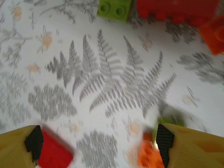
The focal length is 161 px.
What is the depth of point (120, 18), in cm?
16.0
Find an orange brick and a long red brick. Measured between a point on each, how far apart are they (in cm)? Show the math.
Orange brick: pixel (148, 158), depth ~ 17.2 cm
Long red brick: pixel (177, 2), depth ~ 13.4 cm
Gap in the image plane ~ 15.2 cm
Depth gap = 17.2 - 13.4 = 3.8 cm
Total distance = sqrt(gap in the image plane**2 + depth gap**2) = sqrt(15.2**2 + 3.8**2) = 15.7 cm
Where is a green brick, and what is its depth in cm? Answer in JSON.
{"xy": [115, 1], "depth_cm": 15.8}
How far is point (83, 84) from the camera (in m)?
0.203
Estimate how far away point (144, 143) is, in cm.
17.2
